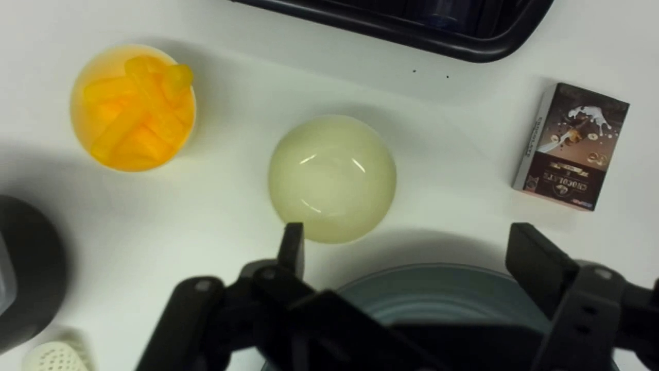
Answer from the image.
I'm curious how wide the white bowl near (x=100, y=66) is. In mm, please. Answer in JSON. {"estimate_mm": 78}
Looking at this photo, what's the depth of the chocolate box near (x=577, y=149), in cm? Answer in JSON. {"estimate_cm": 25.1}
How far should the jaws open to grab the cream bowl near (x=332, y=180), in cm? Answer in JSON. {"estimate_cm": 9.4}
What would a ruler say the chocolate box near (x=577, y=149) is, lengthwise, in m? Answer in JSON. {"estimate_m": 0.076}
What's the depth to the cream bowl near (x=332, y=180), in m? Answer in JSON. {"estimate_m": 0.280}
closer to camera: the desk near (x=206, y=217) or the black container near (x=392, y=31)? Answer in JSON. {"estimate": "black container"}
